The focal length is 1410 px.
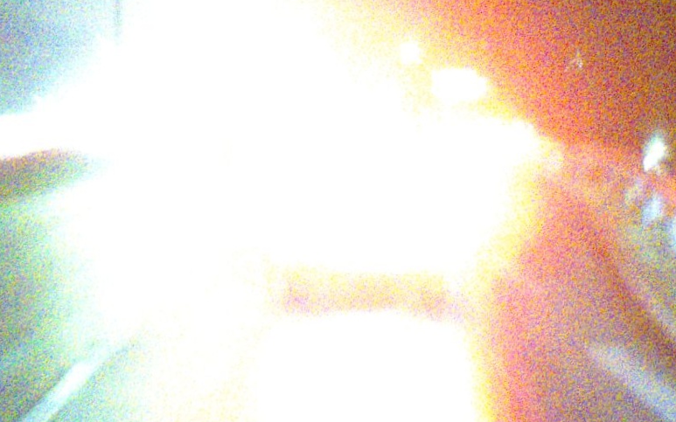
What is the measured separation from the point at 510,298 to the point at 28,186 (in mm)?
17675

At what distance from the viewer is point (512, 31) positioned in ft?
174

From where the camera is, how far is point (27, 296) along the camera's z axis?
39.8ft

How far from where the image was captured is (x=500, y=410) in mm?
7473

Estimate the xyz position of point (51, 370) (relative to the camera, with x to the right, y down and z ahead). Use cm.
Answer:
(-172, 90, 856)

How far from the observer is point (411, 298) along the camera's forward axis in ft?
38.2

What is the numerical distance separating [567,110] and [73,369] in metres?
45.1

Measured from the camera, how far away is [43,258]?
1480 centimetres

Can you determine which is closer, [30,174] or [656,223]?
[656,223]

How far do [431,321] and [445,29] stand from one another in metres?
63.3

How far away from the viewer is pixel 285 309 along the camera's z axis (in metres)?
11.4

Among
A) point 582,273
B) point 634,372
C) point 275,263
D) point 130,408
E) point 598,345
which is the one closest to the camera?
point 130,408

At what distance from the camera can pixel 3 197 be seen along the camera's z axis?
2456 centimetres

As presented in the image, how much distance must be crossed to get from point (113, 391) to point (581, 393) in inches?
103

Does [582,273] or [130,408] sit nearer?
[130,408]

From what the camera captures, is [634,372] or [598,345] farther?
[598,345]

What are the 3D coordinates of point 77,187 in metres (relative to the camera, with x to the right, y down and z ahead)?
(-5.47, -0.49, 29.85)

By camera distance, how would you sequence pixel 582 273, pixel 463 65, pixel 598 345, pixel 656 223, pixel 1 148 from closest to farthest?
pixel 598 345, pixel 582 273, pixel 656 223, pixel 1 148, pixel 463 65

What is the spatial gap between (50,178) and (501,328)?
21.5 metres

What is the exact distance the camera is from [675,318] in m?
10.7

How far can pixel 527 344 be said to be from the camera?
969 cm

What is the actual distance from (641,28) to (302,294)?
19159 mm

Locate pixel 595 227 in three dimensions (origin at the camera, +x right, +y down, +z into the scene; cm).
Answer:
(358, 22, 1954)
